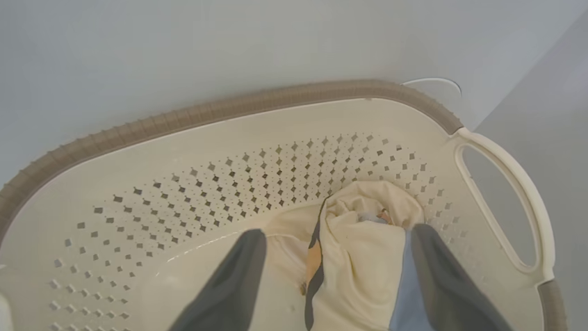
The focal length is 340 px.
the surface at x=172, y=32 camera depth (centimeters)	18.8
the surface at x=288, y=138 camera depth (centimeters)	26.0
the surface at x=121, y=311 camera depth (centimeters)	26.8
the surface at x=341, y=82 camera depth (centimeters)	24.2
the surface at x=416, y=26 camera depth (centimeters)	21.1
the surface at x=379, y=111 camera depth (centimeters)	25.1
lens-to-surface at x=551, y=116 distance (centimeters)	42.0
